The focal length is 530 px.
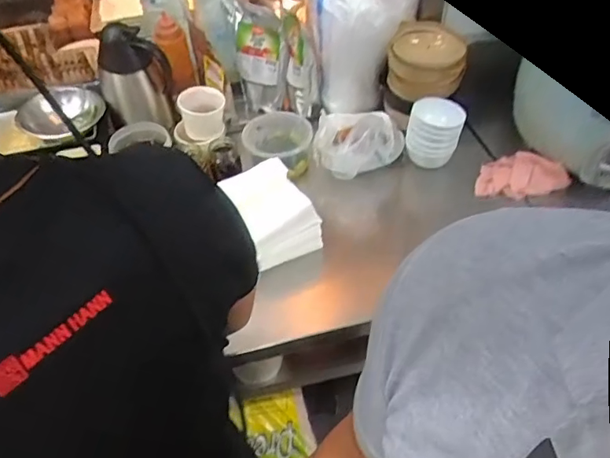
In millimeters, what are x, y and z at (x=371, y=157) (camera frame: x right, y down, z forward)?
(132, -141, 1053)

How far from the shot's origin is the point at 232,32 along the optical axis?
115.8cm

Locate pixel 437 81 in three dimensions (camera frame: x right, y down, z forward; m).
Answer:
(0.265, -0.295, 1.060)

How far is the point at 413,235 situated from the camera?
47.37 inches

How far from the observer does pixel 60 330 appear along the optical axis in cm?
36.8

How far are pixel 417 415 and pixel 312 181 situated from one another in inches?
33.34

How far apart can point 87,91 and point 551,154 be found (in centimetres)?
98.1

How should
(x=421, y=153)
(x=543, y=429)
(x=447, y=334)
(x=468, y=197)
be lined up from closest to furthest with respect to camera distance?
(x=543, y=429) → (x=447, y=334) → (x=421, y=153) → (x=468, y=197)

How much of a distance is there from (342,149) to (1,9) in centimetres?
173.8

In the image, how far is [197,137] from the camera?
1.116 meters

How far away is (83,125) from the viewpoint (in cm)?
115.5

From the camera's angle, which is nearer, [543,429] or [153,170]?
[543,429]

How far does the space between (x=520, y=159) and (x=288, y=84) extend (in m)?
0.516

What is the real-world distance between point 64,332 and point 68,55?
0.929 meters

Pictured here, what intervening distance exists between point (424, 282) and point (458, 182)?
35.97 inches

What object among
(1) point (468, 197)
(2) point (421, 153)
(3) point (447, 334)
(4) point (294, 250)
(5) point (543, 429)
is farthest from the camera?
(1) point (468, 197)

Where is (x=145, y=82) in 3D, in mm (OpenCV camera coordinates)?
(-334, -307, 1111)

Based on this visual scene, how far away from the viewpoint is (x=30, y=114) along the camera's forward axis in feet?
3.778

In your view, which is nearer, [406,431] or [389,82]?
[406,431]

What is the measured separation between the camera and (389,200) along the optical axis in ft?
3.770

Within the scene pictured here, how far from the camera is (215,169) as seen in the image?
112.8cm

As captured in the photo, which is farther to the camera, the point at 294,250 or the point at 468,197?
the point at 468,197

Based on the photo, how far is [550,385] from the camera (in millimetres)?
233
